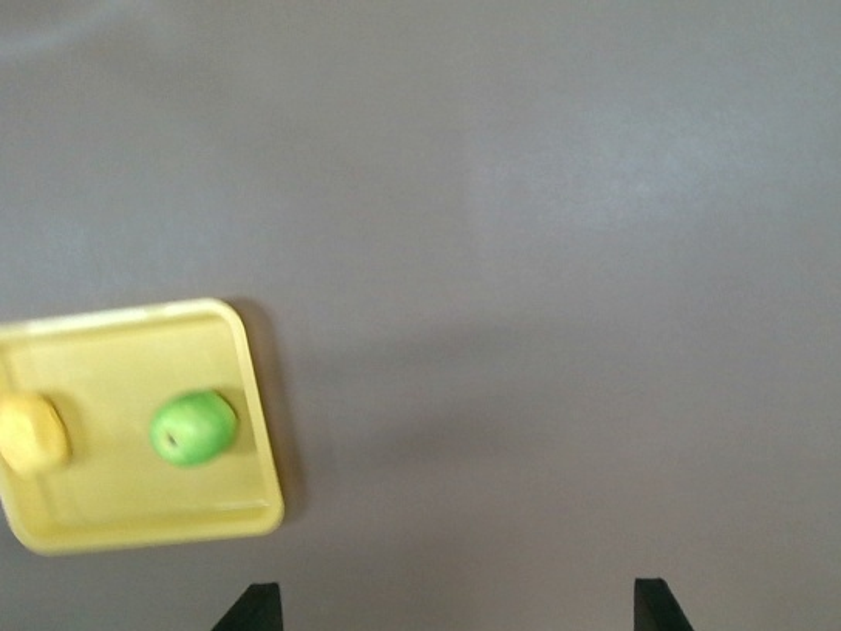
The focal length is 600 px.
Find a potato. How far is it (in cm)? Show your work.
Location: (30, 433)
Endpoints: (35, 393), (35, 475)
Apparent size = 475 − 393 = 82 px
Actual size ≈ 9.1 cm
Distance = focal length × actual size / apparent size = 600 × 9.1 / 82 = 66.6 cm
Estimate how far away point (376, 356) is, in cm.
64.5
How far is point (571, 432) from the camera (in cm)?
64.7
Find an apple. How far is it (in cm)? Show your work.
Location: (194, 427)
Endpoints: (178, 398), (209, 460)
Apparent size = √((209 − 178)² + (460 − 398)²) = 69 px
Actual size ≈ 7.2 cm
Distance = focal length × actual size / apparent size = 600 × 7.2 / 69 = 62.6 cm
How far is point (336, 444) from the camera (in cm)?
67.1
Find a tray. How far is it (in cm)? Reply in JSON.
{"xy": [156, 523], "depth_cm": 69.3}
